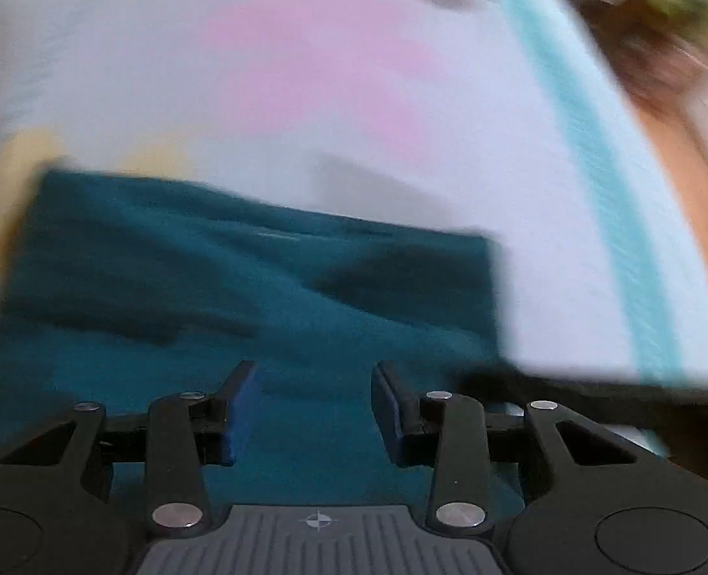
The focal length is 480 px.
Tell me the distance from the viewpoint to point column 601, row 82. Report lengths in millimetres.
644 mm
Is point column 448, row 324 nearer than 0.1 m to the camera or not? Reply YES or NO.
NO
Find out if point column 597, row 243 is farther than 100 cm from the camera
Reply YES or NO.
NO
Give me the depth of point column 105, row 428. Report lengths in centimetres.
8.6 cm
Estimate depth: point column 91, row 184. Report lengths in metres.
0.238 m
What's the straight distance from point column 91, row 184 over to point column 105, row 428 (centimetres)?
20.0 cm
